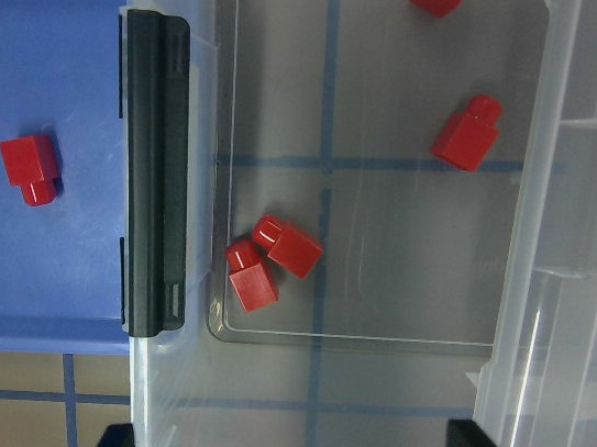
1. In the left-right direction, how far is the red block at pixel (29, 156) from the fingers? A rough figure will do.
left by 194 mm
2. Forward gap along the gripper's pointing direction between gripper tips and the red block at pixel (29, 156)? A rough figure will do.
270 mm
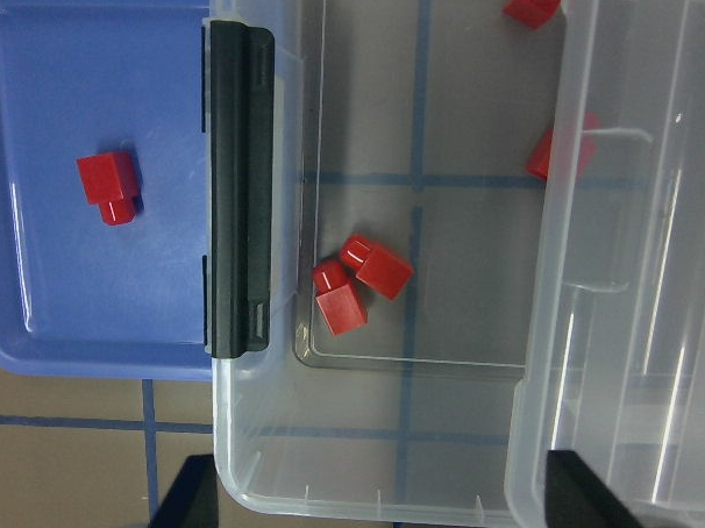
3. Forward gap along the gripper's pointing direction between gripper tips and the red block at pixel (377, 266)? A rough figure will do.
270 mm
